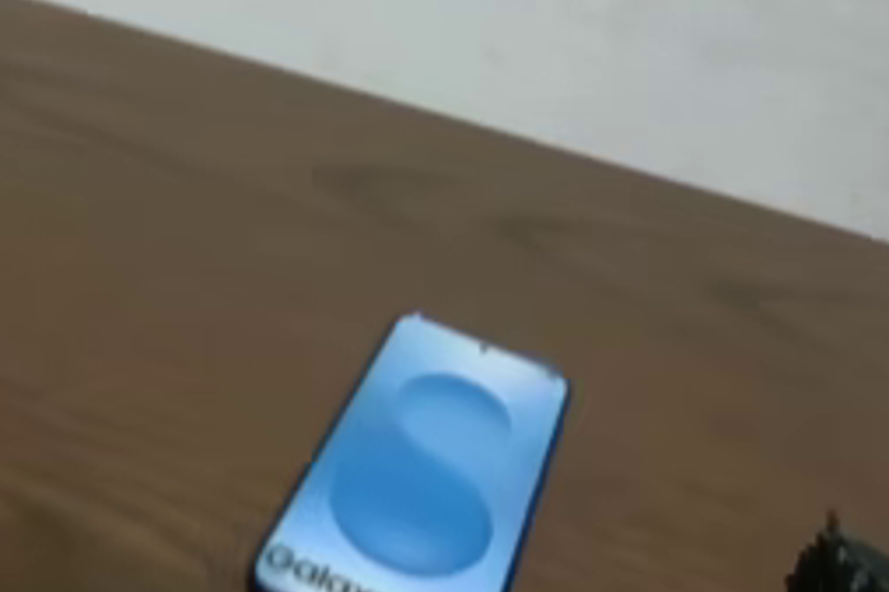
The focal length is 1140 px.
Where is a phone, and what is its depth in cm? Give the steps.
Position in the image: (393, 544)
Edge pixels: (324, 446), (520, 539)
Size in the image = sqrt((520 - 324)^2 + (539 - 446)^2) = 217 px
Actual size ≈ 7.2 cm
Depth = focal length * actual size / size in the image = 1140 * 7.2 / 217 = 37.8 cm
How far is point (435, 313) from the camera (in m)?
0.48
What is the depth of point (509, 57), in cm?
61.9
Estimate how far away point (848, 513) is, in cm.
43.5
